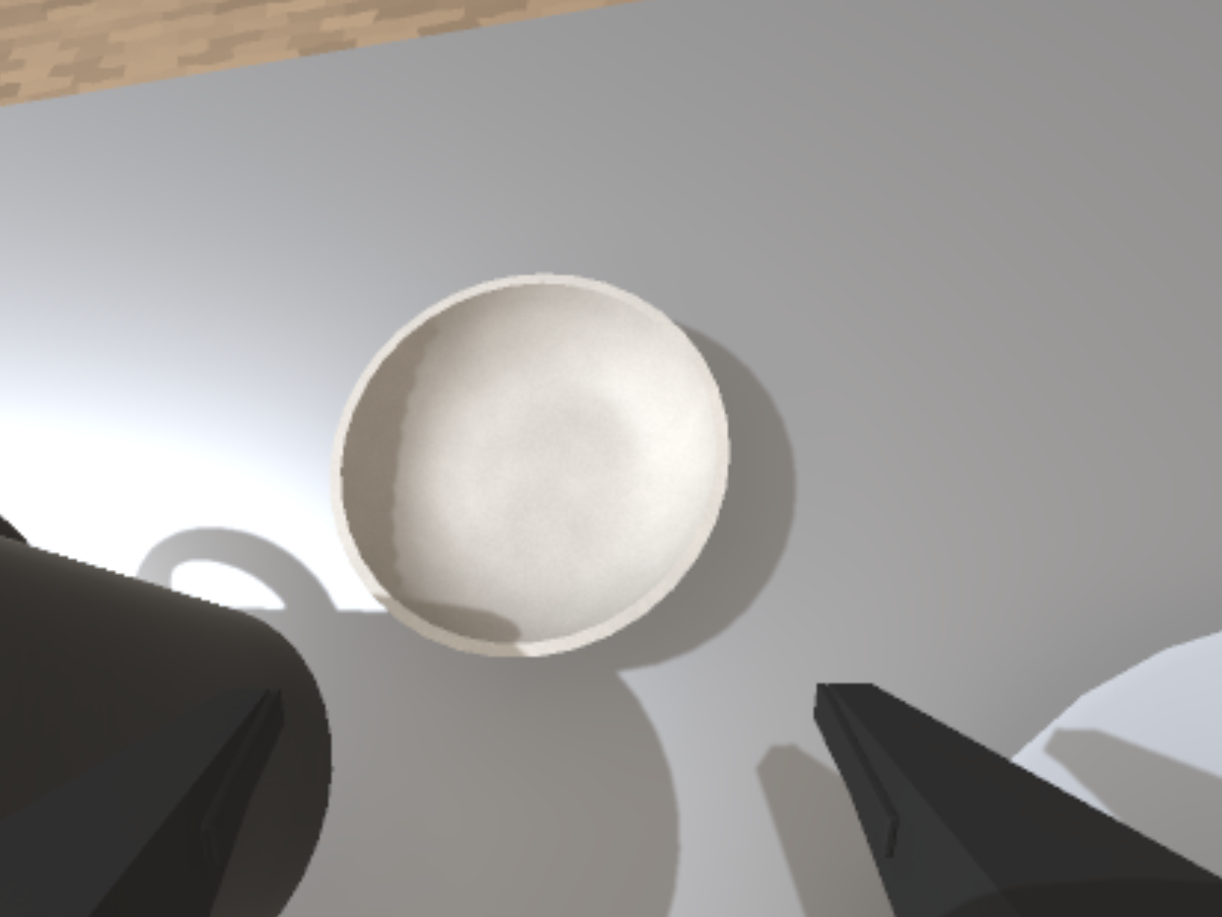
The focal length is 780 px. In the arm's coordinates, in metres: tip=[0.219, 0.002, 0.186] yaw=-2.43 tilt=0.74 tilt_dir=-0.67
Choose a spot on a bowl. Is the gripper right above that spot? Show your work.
Bowl: at (528, 465)
Where the gripper would land if lowered straight down: (615, 725)
Offset right in the image ≈ -0.020 m
Offset up in the image ≈ 0.065 m
Image right, in the arm's axes = (cos(yaw), sin(yaw)) = (cos(-2.43), sin(-2.43)) = (-0.757, -0.653)
Image up, in the arm's axes = (-sin(yaw), cos(yaw)) = (0.653, -0.757)
Move = offset right × image right + offset up × image up = -0.020 × (-0.757, -0.653) + 0.065 × (0.653, -0.757) = (0.058, -0.036) m
Goal = tip + move = (0.219, 0.002) + (0.058, -0.036) = (0.277, -0.034) m
Length of the move = √(0.058² + (-0.036)²) = 0.068 m
Lined up (within 0.02 m)? 0.068 ≥ 0.02, so no
